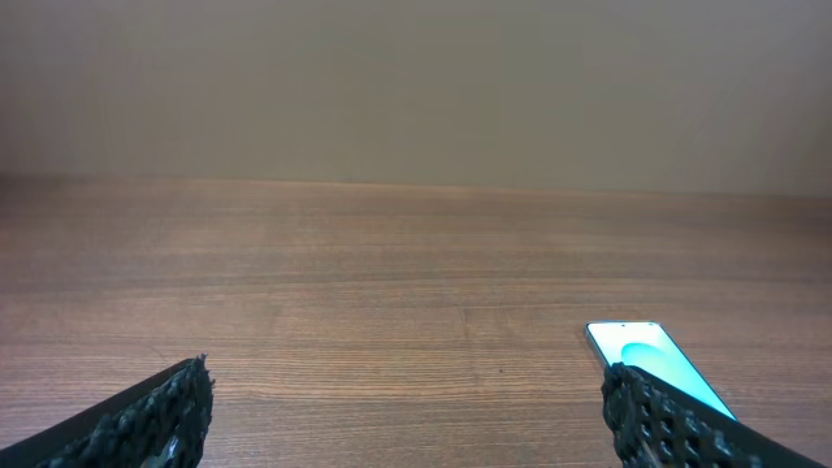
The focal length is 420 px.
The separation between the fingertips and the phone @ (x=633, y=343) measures 32.0 cm.
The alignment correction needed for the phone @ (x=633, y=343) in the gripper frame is 18.2 cm to the right and 16.5 cm down.
